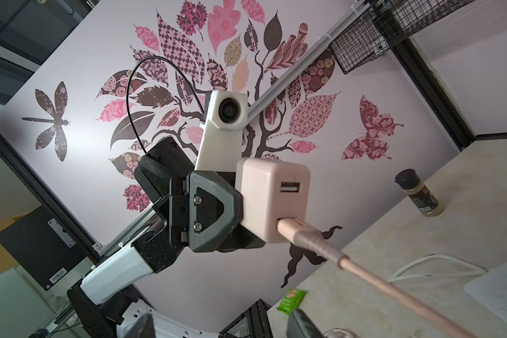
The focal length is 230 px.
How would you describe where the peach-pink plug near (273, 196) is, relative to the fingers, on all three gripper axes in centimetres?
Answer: 2.6 centimeters right, 3.1 centimeters up, 4.6 centimeters forward
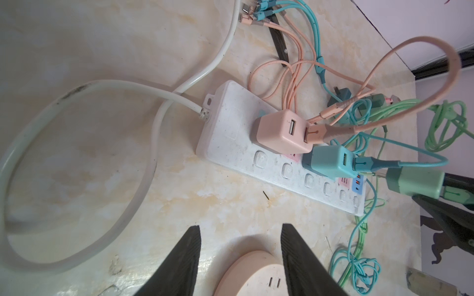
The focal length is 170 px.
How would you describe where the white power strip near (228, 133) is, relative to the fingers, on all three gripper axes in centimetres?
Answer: 1.0 centimeters left, 2.5 centimeters up, 8.0 centimeters forward
